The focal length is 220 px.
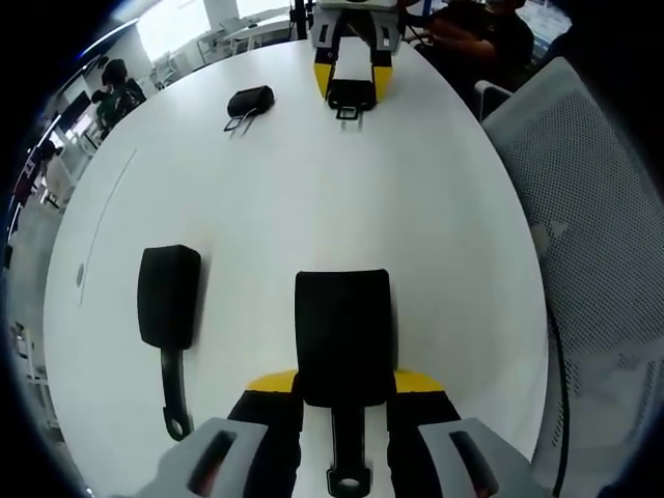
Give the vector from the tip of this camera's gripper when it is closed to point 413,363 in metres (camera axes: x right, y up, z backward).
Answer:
(0.040, -0.001, -0.005)

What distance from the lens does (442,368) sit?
0.390 feet

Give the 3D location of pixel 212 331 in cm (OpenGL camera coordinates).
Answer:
(-9.0, -4.5, -12.8)

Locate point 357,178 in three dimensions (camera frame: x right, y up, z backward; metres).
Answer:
(0.012, 0.068, -0.162)

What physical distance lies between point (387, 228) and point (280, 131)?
0.148m

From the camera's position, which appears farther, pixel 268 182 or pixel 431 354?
pixel 268 182

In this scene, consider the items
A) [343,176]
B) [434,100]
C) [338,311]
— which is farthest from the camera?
[434,100]

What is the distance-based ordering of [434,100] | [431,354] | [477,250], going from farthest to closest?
[434,100] > [477,250] > [431,354]

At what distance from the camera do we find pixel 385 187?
0.160m

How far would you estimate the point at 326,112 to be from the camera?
0.633 feet

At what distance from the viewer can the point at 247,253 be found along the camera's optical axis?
0.474 ft

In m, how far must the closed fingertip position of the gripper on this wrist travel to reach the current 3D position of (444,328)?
0.066

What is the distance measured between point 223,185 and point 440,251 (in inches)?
7.30

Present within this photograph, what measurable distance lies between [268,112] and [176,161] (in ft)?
0.403

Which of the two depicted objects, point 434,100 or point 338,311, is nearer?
point 338,311

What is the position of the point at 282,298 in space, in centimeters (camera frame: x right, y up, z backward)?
(-3.8, -2.1, -13.5)

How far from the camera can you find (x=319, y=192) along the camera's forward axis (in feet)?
0.520

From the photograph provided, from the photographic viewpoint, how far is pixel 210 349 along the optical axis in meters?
0.124

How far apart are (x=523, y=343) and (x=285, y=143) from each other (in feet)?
0.873

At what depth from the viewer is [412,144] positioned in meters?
0.176

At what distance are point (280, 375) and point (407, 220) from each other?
12.7cm

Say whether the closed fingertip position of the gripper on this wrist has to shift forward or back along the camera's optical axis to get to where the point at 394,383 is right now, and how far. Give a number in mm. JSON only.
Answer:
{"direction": "back", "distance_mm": 29}

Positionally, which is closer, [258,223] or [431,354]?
[431,354]

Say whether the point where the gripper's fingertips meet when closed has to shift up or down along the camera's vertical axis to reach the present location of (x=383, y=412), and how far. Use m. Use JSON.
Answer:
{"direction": "down", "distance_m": 0.031}

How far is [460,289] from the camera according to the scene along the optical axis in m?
0.134

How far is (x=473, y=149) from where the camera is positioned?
177 mm

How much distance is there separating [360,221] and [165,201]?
0.647 ft
